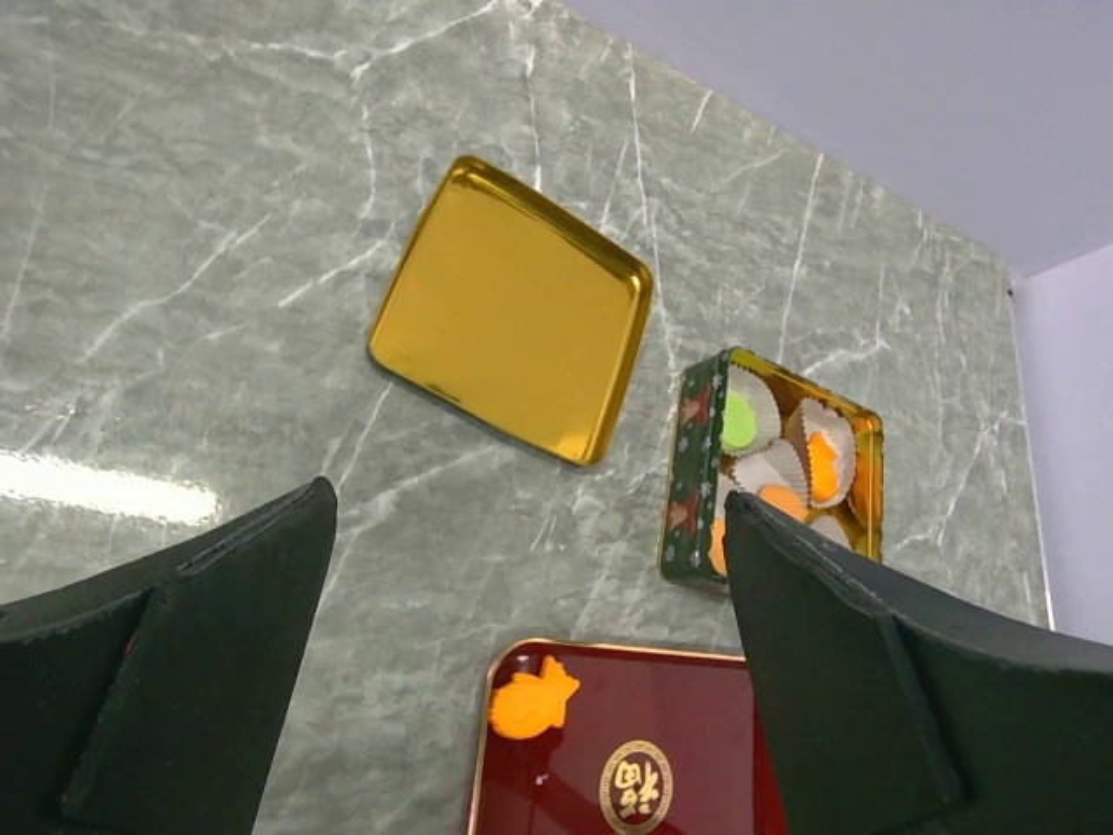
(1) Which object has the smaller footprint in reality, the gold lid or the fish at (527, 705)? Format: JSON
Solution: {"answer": "fish"}
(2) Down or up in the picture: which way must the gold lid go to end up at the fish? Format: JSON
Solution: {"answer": "down"}
